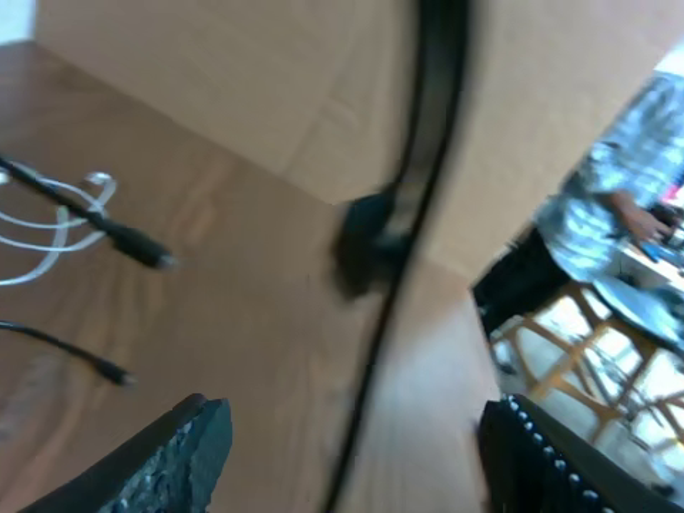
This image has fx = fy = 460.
[request] Which of the spot at pixel (244, 195) and the spot at pixel (262, 485) is at the front, depth-wise?
[reply] The spot at pixel (262, 485)
[request] Where along the depth axis is the spot at pixel (168, 171), counting from the camera?
[reply] 62.1 centimetres
[request] How far do you reckon the spot at pixel (168, 171) is from the spot at pixel (60, 121)?
[reply] 13.6 centimetres
[request] Compare the depth of the spot at pixel (543, 319) and the spot at pixel (60, 121); which is closer to the camera?
[reply] The spot at pixel (60, 121)
[request] Is the spot at pixel (312, 374) less than 100 centimetres out from the lens?
[reply] Yes
[request] I want to know how far the spot at pixel (543, 319) is from the spot at pixel (244, 195).
[reply] 181.8 centimetres
[request] Depth estimate for the spot at pixel (168, 161), please.
[reply] 63.9 centimetres
